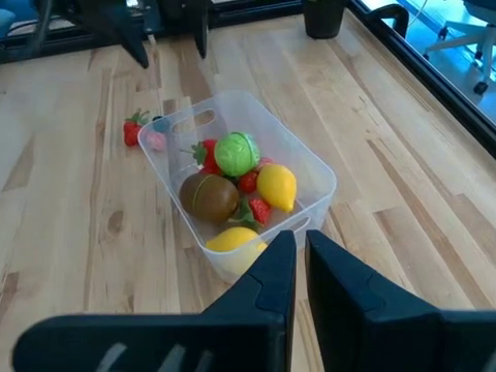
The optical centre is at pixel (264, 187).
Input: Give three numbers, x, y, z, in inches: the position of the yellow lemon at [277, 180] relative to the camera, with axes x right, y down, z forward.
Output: (0.2, -0.2, 12.9)
